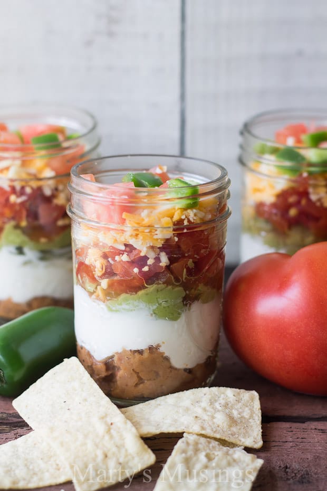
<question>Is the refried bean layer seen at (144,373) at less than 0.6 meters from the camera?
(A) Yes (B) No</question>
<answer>(A)</answer>
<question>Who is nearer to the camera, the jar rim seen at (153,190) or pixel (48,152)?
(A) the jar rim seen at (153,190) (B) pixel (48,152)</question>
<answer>(A)</answer>
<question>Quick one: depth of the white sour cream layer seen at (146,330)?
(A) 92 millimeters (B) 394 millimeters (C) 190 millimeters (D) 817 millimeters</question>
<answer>(B)</answer>
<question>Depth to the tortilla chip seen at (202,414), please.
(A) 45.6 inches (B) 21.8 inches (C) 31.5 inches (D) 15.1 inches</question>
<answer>(D)</answer>
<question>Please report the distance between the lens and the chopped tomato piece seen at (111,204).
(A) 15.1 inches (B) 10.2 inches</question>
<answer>(A)</answer>
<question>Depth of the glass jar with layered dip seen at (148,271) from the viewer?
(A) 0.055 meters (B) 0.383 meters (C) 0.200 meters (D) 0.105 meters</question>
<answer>(B)</answer>
